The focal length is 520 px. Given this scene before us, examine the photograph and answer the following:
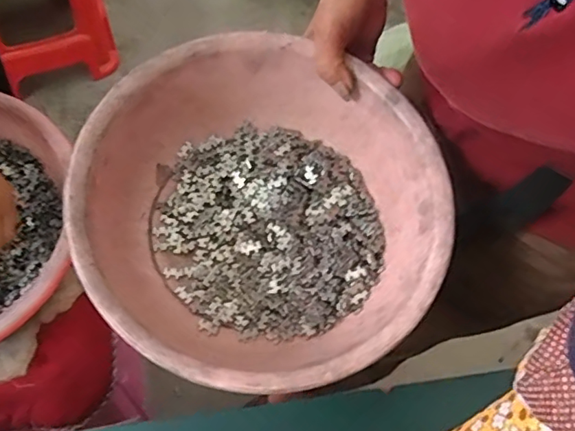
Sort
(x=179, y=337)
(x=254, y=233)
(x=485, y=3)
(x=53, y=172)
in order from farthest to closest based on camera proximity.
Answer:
(x=53, y=172) > (x=254, y=233) > (x=179, y=337) > (x=485, y=3)

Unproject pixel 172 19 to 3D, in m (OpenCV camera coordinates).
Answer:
(-0.341, -0.568, 1.507)

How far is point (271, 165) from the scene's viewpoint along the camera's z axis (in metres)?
0.508

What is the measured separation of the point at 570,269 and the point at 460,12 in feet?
0.957

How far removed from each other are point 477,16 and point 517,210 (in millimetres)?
256

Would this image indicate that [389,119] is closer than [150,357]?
No

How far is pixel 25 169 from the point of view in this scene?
0.626m

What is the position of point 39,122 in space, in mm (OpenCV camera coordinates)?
(-295, -110, 594)

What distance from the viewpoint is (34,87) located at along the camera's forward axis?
1.306m

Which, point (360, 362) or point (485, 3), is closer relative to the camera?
point (485, 3)

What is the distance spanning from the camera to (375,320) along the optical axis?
16.43 inches

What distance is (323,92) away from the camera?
49.5 centimetres

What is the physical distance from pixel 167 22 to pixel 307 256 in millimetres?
1240

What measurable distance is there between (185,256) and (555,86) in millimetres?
338

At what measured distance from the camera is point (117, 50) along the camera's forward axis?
4.577 ft

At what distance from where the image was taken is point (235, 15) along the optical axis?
5.271 ft

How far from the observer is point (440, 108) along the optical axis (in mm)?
471

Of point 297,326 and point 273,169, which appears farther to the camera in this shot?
point 273,169

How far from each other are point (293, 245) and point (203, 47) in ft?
0.630

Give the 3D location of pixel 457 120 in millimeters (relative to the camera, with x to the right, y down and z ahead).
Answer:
(138, -79, 457)

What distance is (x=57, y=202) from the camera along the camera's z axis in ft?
2.029

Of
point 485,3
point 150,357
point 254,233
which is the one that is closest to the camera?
point 485,3

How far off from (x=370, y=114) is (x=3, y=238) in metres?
0.392
